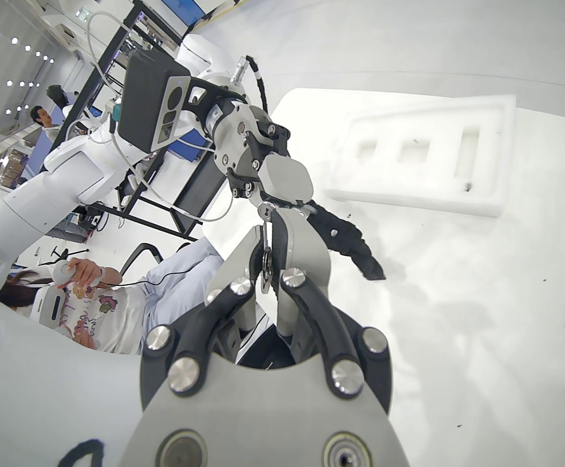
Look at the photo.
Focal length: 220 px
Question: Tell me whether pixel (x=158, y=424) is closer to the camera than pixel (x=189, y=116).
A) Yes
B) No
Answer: A

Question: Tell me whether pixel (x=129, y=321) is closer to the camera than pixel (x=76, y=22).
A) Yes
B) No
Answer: A

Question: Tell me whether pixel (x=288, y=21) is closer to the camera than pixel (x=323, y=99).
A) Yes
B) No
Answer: B

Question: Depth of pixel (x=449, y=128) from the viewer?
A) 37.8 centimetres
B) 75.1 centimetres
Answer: A

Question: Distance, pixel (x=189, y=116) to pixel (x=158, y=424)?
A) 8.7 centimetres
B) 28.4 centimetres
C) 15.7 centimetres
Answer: B

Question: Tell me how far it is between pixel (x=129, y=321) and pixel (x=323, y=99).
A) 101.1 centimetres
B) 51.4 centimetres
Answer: A

